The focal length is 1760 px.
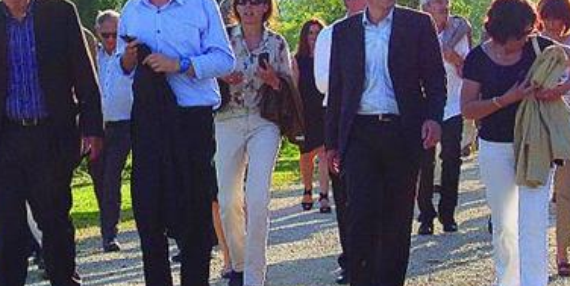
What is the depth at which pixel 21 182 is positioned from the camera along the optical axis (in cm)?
954

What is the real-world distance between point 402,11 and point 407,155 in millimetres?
801

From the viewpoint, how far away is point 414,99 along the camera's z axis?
9.73 metres

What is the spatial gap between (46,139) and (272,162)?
196 centimetres

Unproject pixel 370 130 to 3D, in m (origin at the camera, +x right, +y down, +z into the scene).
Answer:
(0.47, -0.07, 9.71)

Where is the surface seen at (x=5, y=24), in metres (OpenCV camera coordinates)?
(-1.51, -0.64, 9.40)

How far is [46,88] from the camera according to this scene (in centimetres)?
942

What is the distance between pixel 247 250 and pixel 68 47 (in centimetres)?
214

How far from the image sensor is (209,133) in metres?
9.63

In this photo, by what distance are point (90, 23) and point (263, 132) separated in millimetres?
20878

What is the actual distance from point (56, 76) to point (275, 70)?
2023 millimetres

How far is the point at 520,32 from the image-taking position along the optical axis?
10122 millimetres

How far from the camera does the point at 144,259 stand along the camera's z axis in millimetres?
9565

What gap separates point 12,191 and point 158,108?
93cm

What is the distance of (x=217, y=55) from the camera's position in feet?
31.0

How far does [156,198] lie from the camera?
9.49m

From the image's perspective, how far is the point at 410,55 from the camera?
970 centimetres

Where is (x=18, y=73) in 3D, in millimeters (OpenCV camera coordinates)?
(-1433, -375, 9396)
